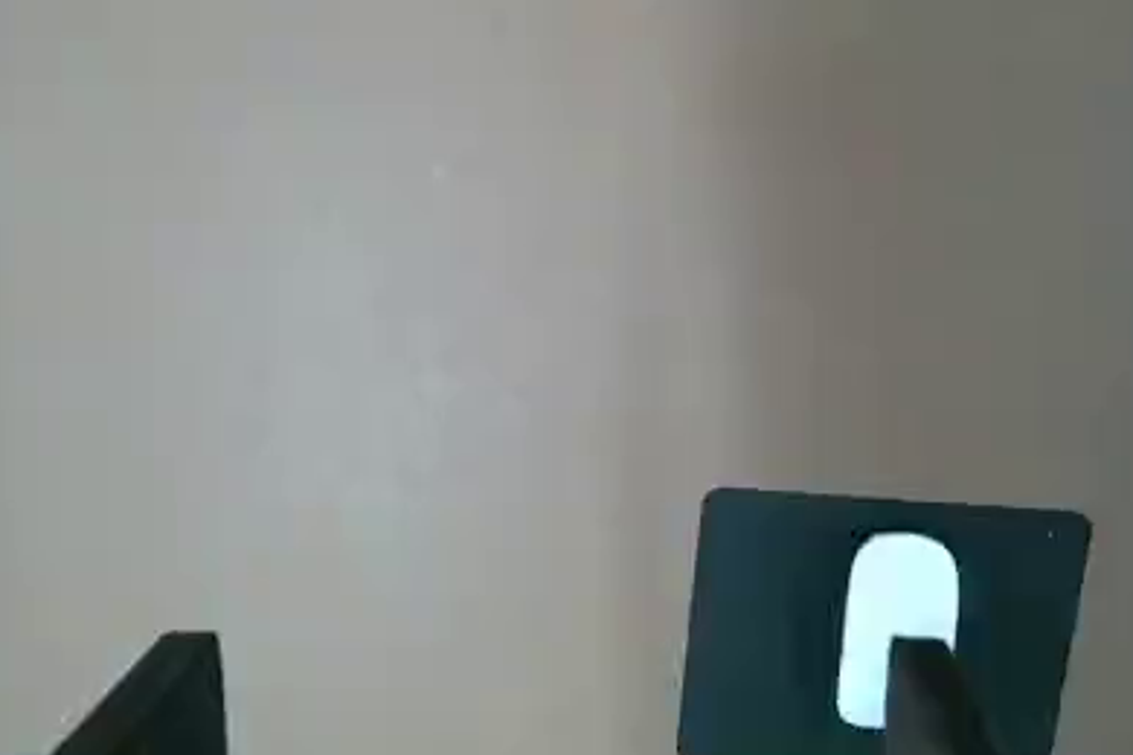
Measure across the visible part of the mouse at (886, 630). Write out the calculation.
Physical span ≈ 5.9 cm
Edges: (843, 626), (953, 638)
Span in the image = √((953 - 843)² + (638 - 626)²) = 111 px
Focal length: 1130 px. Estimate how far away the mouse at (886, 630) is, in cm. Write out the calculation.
Depth = focal length × physical span / span in the image = 1130 × 5.9 / 111 = 60.1 cm
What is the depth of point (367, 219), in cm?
55.8
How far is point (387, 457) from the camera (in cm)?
58.2
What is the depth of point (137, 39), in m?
0.54
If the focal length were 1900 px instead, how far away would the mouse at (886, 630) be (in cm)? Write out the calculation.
Depth = focal length × physical span / span in the image = 1900 × 5.9 / 111 = 101.0 cm
